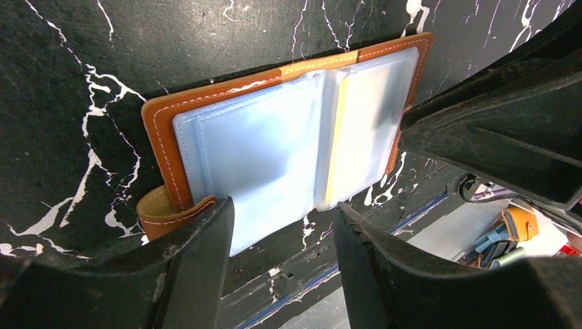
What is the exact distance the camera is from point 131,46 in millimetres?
94

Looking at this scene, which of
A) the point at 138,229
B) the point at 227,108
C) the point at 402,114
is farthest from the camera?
the point at 402,114

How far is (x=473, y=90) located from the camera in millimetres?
155

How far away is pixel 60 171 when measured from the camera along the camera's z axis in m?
0.104

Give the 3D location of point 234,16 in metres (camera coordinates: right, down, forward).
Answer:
(-0.018, -0.054, 0.106)

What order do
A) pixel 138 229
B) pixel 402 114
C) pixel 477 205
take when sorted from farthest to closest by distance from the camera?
pixel 477 205, pixel 402 114, pixel 138 229

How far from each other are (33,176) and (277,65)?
0.325 feet

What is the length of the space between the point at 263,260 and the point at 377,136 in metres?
0.119

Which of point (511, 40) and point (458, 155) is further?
point (511, 40)

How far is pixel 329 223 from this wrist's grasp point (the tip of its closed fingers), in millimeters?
102

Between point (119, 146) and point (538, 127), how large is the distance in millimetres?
177

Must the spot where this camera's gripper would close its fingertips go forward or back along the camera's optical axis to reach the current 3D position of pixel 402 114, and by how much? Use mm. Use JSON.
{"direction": "forward", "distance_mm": 43}

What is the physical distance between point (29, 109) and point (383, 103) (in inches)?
6.27

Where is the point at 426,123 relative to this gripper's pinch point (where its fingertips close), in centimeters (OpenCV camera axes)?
(7.5, -4.0, 0.3)

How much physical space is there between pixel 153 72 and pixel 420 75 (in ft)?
0.522

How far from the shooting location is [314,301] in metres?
0.331

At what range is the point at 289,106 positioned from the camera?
0.447ft

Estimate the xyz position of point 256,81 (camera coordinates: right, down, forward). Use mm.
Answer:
(-12, -35, 122)

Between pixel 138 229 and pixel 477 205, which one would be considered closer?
pixel 138 229

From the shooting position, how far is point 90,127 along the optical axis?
101mm

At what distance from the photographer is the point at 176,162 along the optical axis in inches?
4.68

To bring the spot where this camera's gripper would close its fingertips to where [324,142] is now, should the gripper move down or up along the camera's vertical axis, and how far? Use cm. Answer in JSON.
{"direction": "up", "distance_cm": 3.2}

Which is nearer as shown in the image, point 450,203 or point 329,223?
point 329,223

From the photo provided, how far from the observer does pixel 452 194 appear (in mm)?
383

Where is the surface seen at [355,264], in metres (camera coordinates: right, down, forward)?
(0.023, 0.032, 0.097)

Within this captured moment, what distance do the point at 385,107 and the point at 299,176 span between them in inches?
2.59

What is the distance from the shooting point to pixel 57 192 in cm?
10.8
